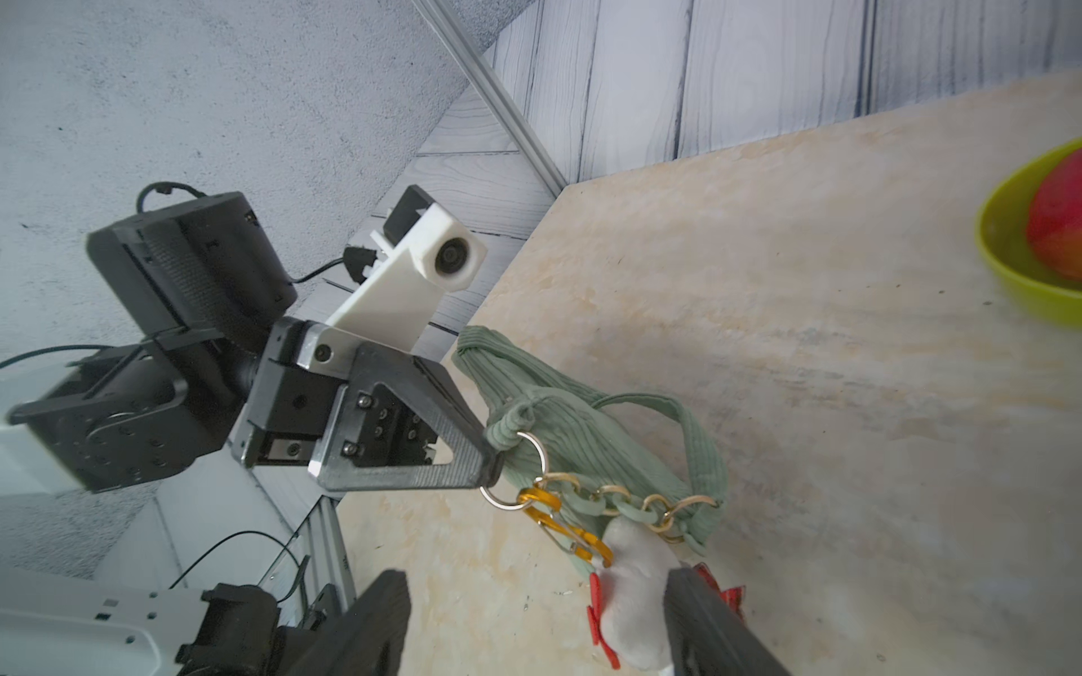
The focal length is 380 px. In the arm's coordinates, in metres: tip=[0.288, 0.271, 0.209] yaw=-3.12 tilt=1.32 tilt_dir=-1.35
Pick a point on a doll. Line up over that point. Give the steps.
Doll: at (634, 591)
Spot straight below the gripper: (658, 635)
Offset right in the image ≈ -0.005 m
Offset up in the image ≈ 0.013 m
Image right, in the arm's axes = (cos(yaw), sin(yaw)) = (cos(-3.12), sin(-3.12)) = (-1.000, -0.022)
Image up, in the arm's axes = (-sin(yaw), cos(yaw)) = (0.022, -1.000)
Move = offset right × image right + offset up × image up = -0.005 × (-1.000, -0.022) + 0.013 × (0.022, -1.000) = (0.005, -0.013) m
New position = tip + move = (0.288, 0.271) + (0.005, -0.013) = (0.293, 0.258) m
Length of the move = √(0.005² + (-0.013)²) = 0.014 m
Lined up before moving (within 0.02 m)? 0.014 < 0.02, so yes
